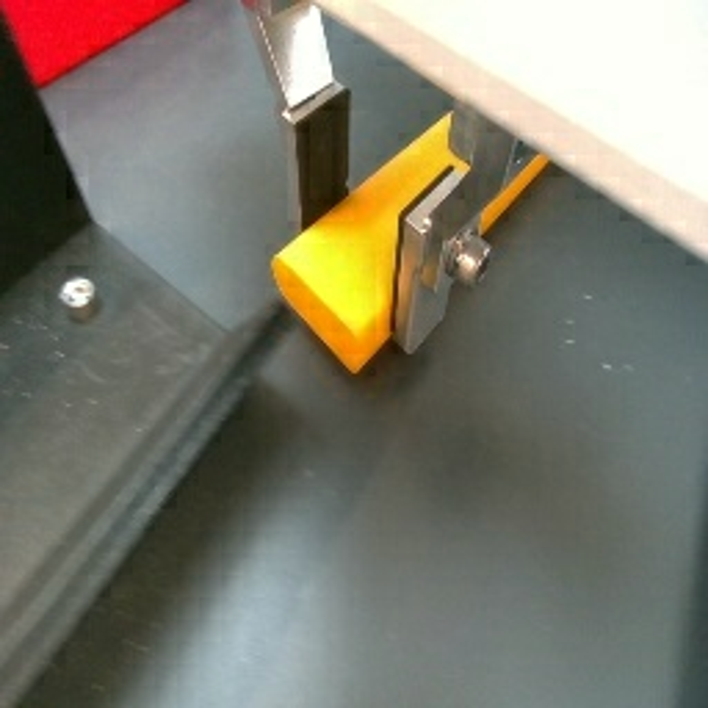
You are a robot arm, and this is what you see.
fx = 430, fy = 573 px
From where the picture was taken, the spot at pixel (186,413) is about 3.7 inches away.
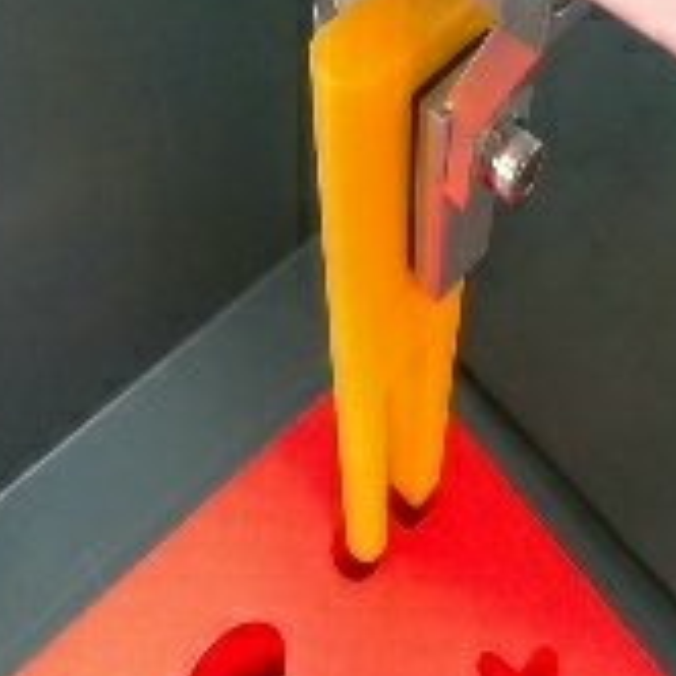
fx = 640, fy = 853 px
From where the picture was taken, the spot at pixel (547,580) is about 8.4 inches away.
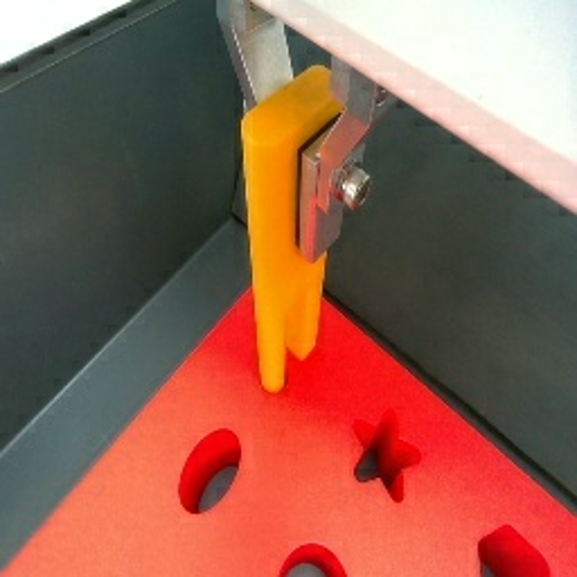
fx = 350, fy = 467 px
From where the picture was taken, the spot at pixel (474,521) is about 6.9 inches away.
